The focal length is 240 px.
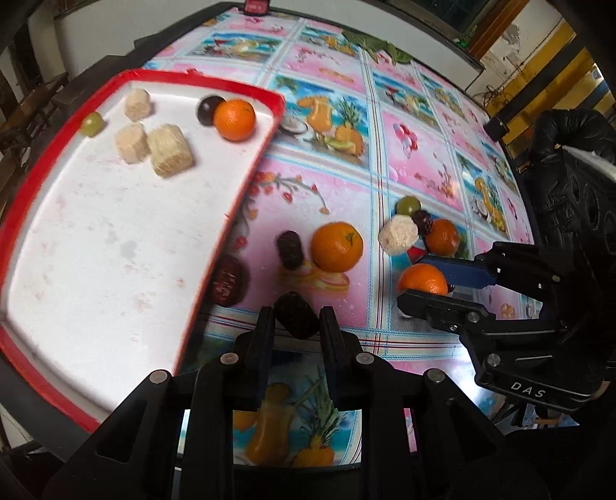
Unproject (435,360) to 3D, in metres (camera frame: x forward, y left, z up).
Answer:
(0.173, -0.127, -0.099)

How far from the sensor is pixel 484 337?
0.270 feet

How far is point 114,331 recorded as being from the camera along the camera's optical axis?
0.384 feet

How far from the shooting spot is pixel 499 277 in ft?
0.36

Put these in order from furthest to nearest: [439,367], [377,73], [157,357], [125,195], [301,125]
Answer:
1. [377,73]
2. [301,125]
3. [439,367]
4. [125,195]
5. [157,357]

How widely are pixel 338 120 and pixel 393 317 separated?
8.33 inches

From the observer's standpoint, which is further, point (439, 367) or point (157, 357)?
point (439, 367)

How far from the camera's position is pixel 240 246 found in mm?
163

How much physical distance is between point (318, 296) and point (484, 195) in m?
0.33

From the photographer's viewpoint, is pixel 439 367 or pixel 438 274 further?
pixel 439 367

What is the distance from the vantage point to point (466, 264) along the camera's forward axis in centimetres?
12.6

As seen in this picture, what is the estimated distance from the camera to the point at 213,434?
1.80 inches

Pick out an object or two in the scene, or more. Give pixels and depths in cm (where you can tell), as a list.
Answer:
- dark fruit (210, 110): 16.9 cm
- pale round cake (398, 235): 17.9 cm
- green grape (92, 124)
- red-rimmed white tray (216, 262): 14.0 cm
- dark date (296, 314): 12.9 cm

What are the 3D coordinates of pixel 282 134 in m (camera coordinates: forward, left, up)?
(0.208, 0.013, 0.114)

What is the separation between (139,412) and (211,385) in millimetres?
27

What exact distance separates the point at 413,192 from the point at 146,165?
260 millimetres

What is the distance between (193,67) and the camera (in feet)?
0.72

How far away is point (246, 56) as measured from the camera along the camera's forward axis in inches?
9.73
